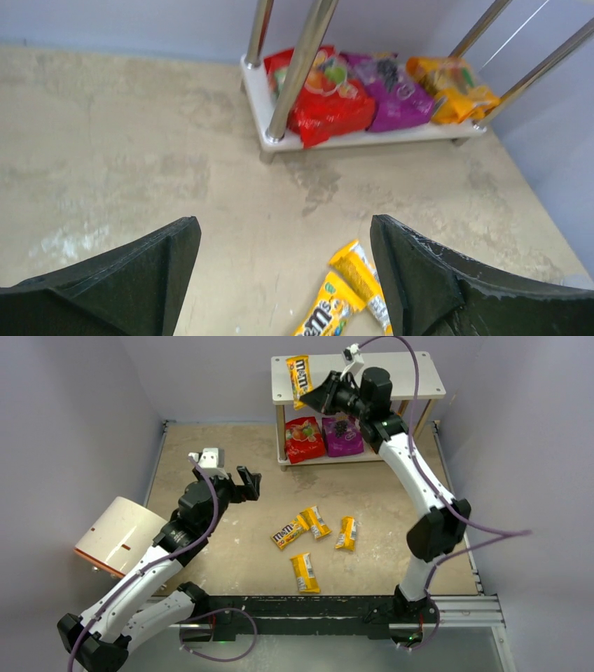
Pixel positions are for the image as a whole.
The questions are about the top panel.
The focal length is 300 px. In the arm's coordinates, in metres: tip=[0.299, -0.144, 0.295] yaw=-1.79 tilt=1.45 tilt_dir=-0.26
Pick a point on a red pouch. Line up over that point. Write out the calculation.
Red pouch: at (330, 106)
Where the gripper would land: (226, 318)
Offset right in the picture ≈ 0.097 m
Offset up in the picture ≈ 0.262 m
Picture right, in the arm's axes = (cos(yaw), sin(yaw)) = (cos(-1.79), sin(-1.79)) = (-0.217, -0.976)
Picture up, in the arm's axes = (-sin(yaw), cos(yaw)) = (0.976, -0.217)
Move = offset right × picture right + offset up × picture up = 0.097 × (-0.217, -0.976) + 0.262 × (0.976, -0.217) = (0.235, -0.152) m
Target = tip + move = (0.299, -0.144) + (0.235, -0.152) = (0.534, -0.296) m
Distance to move = √(0.235² + (-0.152)²) = 0.280 m
Lined up before the move (within 0.02 m)? 0.280 ≥ 0.02, so no
